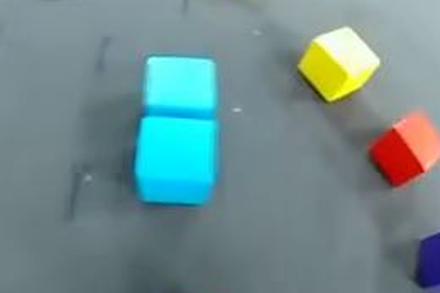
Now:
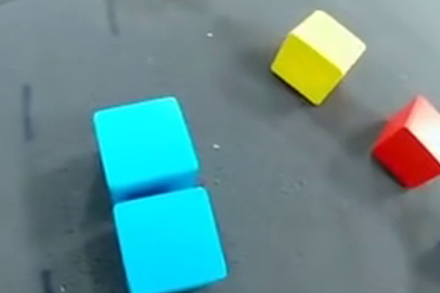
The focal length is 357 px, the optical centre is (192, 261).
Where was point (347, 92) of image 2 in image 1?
[362, 100]
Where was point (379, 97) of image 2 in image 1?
[389, 110]
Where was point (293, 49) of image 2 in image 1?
[314, 52]
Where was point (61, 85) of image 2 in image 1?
[132, 42]
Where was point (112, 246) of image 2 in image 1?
[133, 159]
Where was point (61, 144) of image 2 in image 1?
[119, 84]
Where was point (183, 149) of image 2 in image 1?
[204, 96]
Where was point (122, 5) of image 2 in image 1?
out of view
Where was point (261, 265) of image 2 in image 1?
[246, 204]
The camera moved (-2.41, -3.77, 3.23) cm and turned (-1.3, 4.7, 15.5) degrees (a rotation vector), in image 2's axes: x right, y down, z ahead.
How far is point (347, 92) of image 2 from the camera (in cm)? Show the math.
Same point in image 1: (362, 100)
Lens distortion: too large to triangulate
Estimated depth ≈ 16.3 cm
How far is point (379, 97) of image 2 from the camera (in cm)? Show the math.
Same point in image 1: (389, 110)
Lens distortion: too large to triangulate
Estimated depth ≈ 16.6 cm
